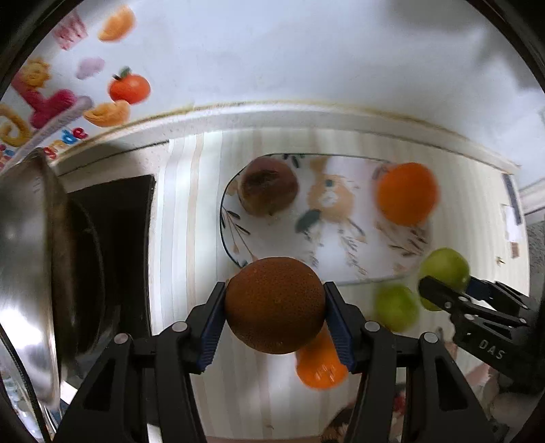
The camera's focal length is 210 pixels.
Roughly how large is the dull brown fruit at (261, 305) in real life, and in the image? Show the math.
Physical span: about 4.9 cm
Edges: (224, 305), (325, 305)
Span in the image = 325 - 224 = 101 px
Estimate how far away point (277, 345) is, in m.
0.088
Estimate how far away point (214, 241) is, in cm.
24.8
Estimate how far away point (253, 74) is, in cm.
19.1
